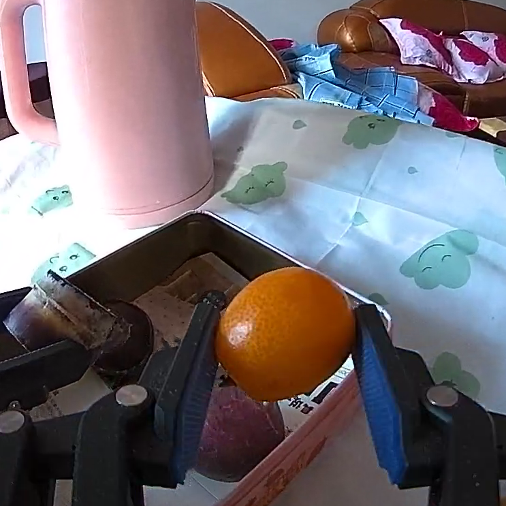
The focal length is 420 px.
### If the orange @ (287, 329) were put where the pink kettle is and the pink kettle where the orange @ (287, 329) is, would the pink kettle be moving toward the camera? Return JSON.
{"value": "yes"}

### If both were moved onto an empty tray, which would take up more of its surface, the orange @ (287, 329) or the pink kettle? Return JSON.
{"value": "the pink kettle"}

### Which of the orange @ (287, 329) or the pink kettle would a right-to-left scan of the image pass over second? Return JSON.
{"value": "the pink kettle"}

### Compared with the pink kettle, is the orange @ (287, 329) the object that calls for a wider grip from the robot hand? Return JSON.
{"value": "no"}

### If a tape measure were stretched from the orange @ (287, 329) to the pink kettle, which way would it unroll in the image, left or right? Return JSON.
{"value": "left"}

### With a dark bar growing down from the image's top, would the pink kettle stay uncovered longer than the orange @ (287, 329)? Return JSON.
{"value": "no"}

